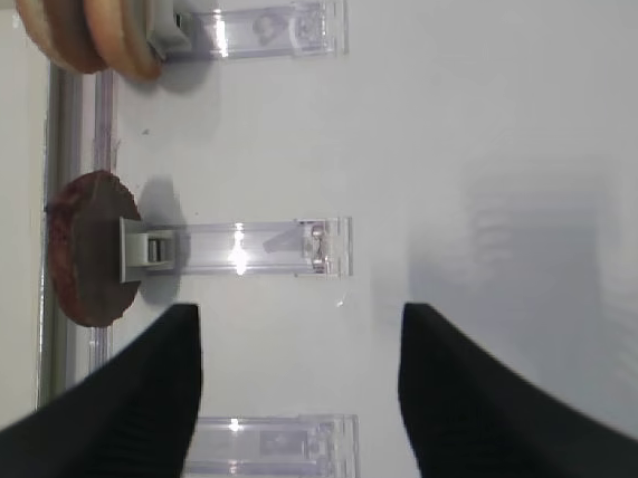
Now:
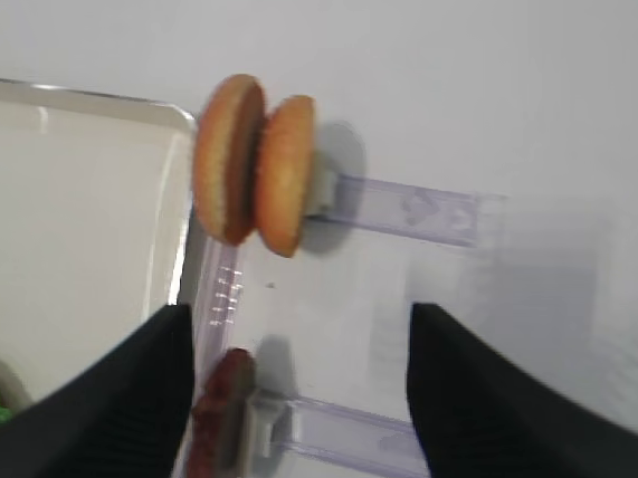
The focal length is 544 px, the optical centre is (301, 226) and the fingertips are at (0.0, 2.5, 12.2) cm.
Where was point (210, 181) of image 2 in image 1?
out of view
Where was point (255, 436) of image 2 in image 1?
[131, 244]
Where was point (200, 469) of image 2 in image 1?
[58, 253]
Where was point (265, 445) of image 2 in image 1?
[148, 254]
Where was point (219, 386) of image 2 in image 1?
[73, 189]
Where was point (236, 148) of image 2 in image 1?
out of view
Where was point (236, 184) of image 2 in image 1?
out of view
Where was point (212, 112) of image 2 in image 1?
out of view
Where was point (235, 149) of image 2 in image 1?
out of view
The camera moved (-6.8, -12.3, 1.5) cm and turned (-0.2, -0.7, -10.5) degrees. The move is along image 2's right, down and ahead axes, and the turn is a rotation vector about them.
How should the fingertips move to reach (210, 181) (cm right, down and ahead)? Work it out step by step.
Same point in image 1: out of view, so can't triangulate
Depth ≈ 26.4 cm
Right of the camera = (x − centre x) × depth ÷ focal length = (210 − 301) × 26.4 ÷ 544 = -4.4 cm
Down from the camera = (y − centre y) × depth ÷ focal length = (181 − 226) × 26.4 ÷ 544 = -2.2 cm
From the fingertips = (right, down, depth) − fingertips = (-4.4, -2.2, 26.4) − (0.0, 2.5, 12.2) = (-4.4, -4.7, 14.2) cm
Would closing now pinch that exact spot? no
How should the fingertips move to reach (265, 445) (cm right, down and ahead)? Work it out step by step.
Same point in image 1: (148, 254)
Lens distortion: small
Corrected for the turn = (148, 254) rotated by (0.2, 0.7, 10.5) degrees = (153, 224)
Parallax in y = 224 − 445 = -221 px
Pixels from centre = 224 − 226 = -2 px
Depth = (focal length × move down − pixels from centre × move ahead) ÷ parallax = (544 × (-12.3) − (-2) × 1.5) ÷ (-221) = (-6691.2 − (-3)) ÷ (-221) = -6688.2 ÷ (-221) = 30.3 cm
Right of the camera = (x − centre x) × depth ÷ focal length = (265 − 301) × 30.3 ÷ 544 = -2.0 cm
Down from the camera = (y − centre y) × depth ÷ focal length = (445 − 226) × 30.3 ÷ 544 = 12.2 cm
From the fingertips = (right, down, depth) − fingertips = (-2.0, 12.2, 30.3) − (0.0, 2.5, 12.2) = (-2.0, 9.7, 18.1) cm
Would closing now pinch that exact spot? no
